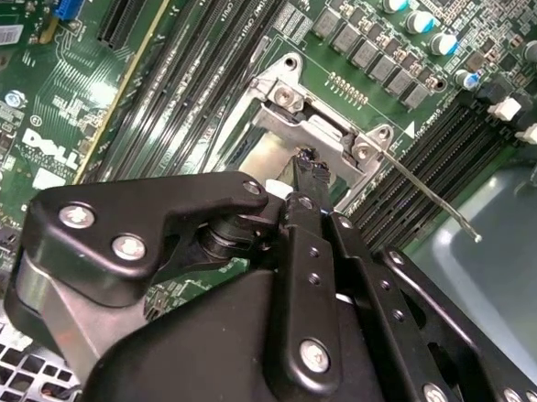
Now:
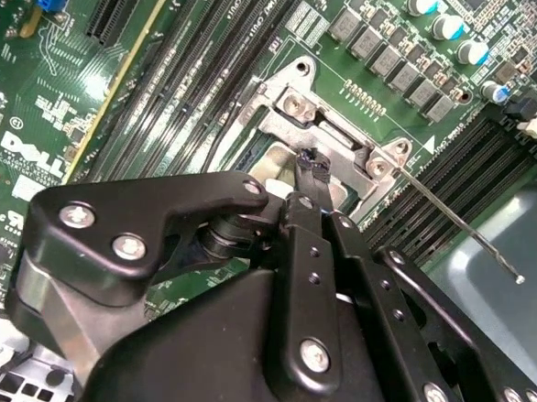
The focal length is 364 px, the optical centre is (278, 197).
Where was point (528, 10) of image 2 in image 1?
[492, 4]
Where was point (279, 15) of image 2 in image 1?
[267, 16]
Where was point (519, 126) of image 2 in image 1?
[489, 110]
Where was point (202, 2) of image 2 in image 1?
[198, 7]
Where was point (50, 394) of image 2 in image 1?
[69, 374]
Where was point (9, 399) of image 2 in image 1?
[32, 379]
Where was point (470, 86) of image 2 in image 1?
[444, 75]
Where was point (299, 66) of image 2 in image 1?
[287, 61]
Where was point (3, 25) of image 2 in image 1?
[26, 33]
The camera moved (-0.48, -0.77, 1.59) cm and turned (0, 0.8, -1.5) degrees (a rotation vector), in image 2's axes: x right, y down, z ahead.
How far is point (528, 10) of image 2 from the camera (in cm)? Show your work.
Same point in image 1: (492, 4)
Lens distortion: small
Without the rotation = (492, 4) rotated by (0, -0.8, 1.5) degrees = (490, 11)
Shift in x = 490 − 528 = -38 px
Pixels from centre = 490 − 278 = 212 px
Depth = (focal length × move right − pixels from centre × move ahead) / shift = (364 × (-0.48) − 212 × 1.59) / (-38) = (-174.72 − 337.08) / (-38) = -511.8 / (-38) = 13.5 cm
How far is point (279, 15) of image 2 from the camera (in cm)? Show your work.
Same point in image 1: (267, 16)
Lens distortion: small
Without the rotation = (267, 16) rotated by (0, -0.8, 1.5) degrees = (267, 16)
Shift in x = 267 − 279 = -12 px
Pixels from centre = 267 − 278 = -11 px
Depth = (focal length × move right − pixels from centre × move ahead) / shift = (364 × (-0.48) − (-11) × 1.59) / (-12) = (-174.72 − (-17.49)) / (-12) = -157.23 / (-12) = 13.1 cm
